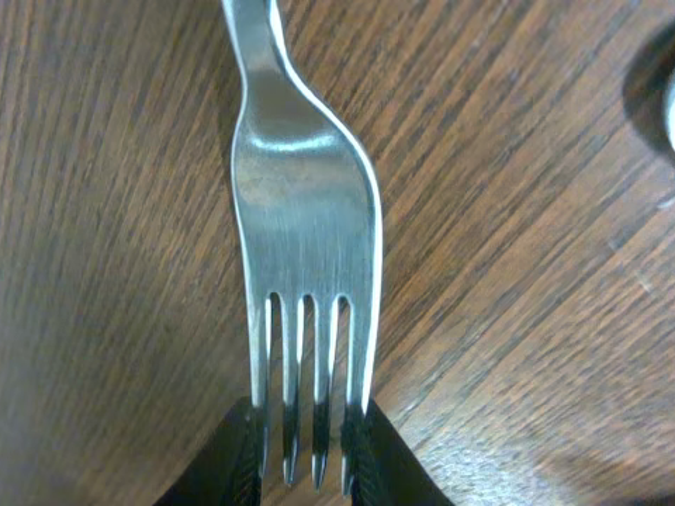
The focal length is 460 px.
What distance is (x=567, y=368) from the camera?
8.2 cm

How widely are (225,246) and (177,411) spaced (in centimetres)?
4.9

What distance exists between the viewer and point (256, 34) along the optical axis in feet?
0.23

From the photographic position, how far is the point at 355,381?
0.304 feet

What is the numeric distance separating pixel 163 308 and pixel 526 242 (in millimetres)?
73

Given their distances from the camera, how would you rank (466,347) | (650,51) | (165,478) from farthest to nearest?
(165,478) → (466,347) → (650,51)

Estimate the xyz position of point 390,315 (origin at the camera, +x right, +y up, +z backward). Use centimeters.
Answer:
(1.0, -1.2, -8.5)

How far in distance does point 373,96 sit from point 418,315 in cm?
3.9

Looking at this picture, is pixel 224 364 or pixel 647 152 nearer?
pixel 647 152

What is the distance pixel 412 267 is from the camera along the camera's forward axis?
0.08 m

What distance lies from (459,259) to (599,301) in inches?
0.90

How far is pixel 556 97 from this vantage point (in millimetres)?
66

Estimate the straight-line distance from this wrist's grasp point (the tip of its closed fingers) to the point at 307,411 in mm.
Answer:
4

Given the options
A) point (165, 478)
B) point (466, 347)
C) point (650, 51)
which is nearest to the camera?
point (650, 51)

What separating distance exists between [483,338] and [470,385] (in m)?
0.01

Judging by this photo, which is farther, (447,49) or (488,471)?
(488,471)

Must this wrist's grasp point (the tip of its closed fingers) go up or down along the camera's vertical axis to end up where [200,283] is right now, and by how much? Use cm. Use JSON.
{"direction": "up", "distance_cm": 2.8}

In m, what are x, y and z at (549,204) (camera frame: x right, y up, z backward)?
(0.032, 0.007, -0.072)

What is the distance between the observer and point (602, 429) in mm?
86

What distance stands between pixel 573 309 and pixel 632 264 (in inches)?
0.43

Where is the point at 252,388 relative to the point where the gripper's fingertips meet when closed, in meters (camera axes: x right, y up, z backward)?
(-0.012, 0.004, -0.005)

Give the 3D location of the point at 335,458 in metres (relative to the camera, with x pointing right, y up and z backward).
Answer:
(-0.001, -0.046, -0.102)

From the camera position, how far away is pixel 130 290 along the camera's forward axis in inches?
3.81

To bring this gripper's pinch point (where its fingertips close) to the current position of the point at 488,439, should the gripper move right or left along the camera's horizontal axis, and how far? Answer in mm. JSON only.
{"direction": "right", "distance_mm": 37}

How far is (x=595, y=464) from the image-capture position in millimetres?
89

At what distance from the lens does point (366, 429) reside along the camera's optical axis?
7.7 cm

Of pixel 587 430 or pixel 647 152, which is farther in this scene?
pixel 587 430
